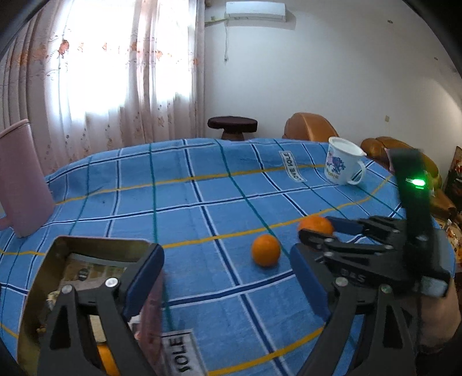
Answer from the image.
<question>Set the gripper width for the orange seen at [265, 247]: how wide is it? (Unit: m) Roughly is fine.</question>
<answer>0.03</answer>
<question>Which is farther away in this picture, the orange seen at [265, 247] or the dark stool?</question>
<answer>dark stool</answer>
